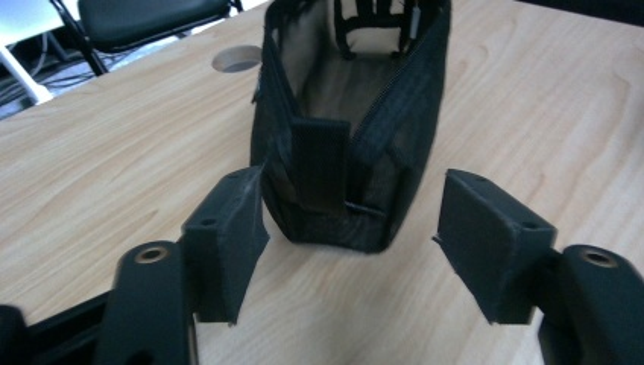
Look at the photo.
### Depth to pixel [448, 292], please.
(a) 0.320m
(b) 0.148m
b

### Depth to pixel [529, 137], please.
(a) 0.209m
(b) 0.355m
a

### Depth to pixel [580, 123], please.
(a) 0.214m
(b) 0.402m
a

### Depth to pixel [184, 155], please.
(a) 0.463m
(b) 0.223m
b

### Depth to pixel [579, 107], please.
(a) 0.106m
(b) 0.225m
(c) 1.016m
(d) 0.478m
b

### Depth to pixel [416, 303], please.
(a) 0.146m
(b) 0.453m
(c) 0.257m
a

